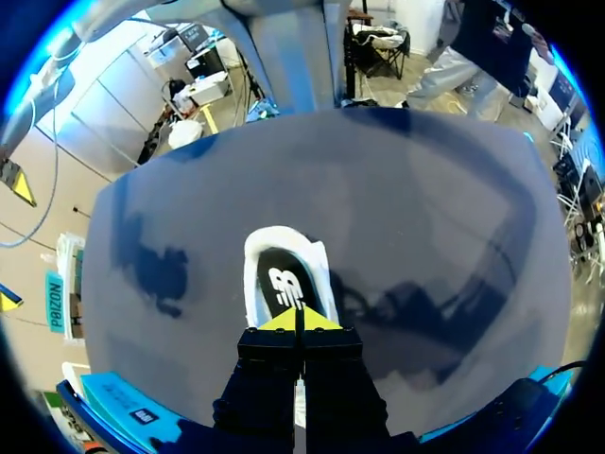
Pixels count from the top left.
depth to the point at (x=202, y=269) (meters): 0.31
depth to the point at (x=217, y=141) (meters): 0.39
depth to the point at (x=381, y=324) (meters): 0.23
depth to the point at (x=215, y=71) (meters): 1.59
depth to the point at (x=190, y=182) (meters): 0.37
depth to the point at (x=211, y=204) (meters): 0.34
